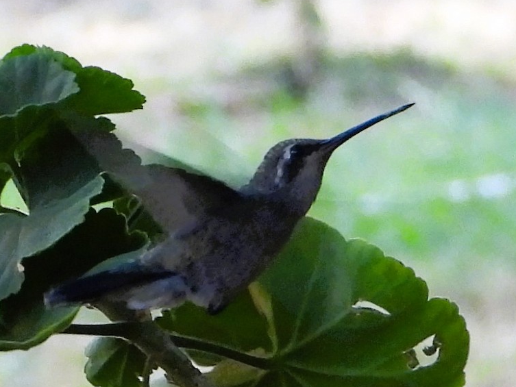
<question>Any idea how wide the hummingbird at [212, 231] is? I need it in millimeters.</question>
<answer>about 36 mm</answer>
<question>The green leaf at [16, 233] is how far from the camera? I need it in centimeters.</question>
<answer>about 34.2 cm</answer>
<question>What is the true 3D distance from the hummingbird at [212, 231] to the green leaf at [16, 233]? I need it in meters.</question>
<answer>about 0.061 m</answer>
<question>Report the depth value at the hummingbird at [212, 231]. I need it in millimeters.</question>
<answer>about 387 mm</answer>
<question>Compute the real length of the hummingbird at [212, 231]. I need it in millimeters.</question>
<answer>about 102 mm</answer>
